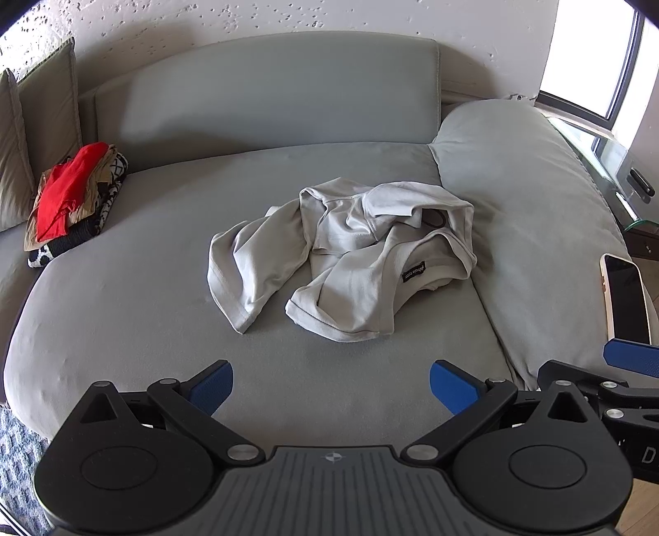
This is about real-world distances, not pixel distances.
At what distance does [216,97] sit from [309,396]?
63.2 centimetres

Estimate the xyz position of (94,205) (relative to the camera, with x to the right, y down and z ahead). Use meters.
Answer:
(-0.476, -0.158, 0.439)

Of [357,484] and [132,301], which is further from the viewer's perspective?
[132,301]

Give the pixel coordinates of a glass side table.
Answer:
(618, 165)

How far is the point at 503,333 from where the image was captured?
29.9cm

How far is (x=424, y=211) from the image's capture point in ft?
1.177

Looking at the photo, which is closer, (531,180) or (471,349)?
(471,349)

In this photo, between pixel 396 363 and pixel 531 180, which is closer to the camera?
pixel 396 363

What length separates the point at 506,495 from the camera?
0.132ft

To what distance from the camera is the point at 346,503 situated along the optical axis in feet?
0.145

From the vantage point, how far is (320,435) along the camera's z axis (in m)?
0.241

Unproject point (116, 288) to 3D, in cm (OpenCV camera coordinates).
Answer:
(-32.3, 0.4, 36.1)

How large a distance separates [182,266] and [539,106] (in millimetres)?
1006

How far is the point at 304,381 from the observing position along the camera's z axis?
0.272 meters

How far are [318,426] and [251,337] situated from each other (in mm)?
118

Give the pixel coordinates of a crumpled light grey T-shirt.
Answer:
(350,256)

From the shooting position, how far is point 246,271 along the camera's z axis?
0.355m

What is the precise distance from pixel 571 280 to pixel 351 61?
1.859 ft

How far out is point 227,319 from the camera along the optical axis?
1.054ft

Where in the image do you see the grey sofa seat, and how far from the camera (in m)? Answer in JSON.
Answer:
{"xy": [144, 313], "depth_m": 0.325}
